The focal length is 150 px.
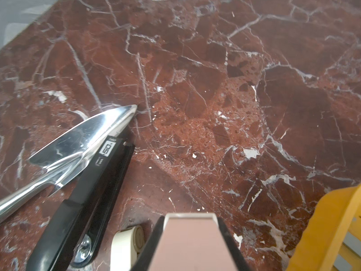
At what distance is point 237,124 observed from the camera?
22.1cm

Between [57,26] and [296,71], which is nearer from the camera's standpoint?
[296,71]

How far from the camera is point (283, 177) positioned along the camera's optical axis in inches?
7.44

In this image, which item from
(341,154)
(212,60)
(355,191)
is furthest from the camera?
(212,60)

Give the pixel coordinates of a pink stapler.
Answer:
[189,244]

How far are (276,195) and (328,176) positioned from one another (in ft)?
0.228

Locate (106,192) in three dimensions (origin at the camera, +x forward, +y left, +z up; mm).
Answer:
(213, 99, -72)

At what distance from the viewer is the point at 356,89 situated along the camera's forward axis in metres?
0.210

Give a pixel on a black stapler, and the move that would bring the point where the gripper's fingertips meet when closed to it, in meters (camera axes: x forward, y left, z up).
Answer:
[90, 193], offset (0.080, 0.103, -0.008)

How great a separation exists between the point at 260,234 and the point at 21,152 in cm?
37.6

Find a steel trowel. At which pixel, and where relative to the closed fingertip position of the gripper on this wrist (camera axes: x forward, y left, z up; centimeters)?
(78, 141), offset (14.0, 15.3, 4.3)

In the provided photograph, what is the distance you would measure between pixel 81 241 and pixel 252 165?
222 mm

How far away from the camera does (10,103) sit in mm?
303

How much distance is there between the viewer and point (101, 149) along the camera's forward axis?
201 mm

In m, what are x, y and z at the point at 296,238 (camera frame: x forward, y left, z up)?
(0.167, -0.134, -0.111)

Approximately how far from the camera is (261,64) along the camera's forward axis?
0.812ft

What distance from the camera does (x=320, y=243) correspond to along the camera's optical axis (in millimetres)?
129

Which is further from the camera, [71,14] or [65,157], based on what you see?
[71,14]

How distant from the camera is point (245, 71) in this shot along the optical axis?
9.76 inches

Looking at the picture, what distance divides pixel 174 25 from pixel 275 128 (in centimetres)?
26.1
